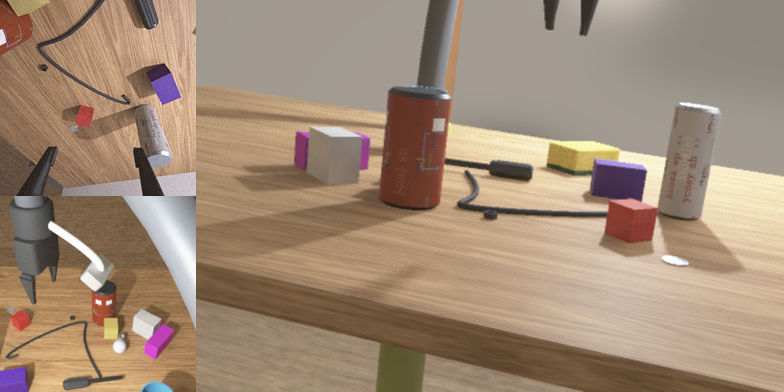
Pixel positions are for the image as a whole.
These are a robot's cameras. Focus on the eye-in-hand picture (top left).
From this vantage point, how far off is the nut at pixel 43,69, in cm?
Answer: Close to 30.6 centimeters.
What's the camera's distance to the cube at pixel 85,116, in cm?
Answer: The cube at pixel 85,116 sits about 33.6 centimeters away.
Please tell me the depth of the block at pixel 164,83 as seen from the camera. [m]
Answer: The depth is 0.261 meters.
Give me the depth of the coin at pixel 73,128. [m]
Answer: It's 0.415 meters away.
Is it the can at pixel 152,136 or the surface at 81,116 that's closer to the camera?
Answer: The can at pixel 152,136 is closer.
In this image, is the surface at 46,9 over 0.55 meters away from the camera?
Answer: no
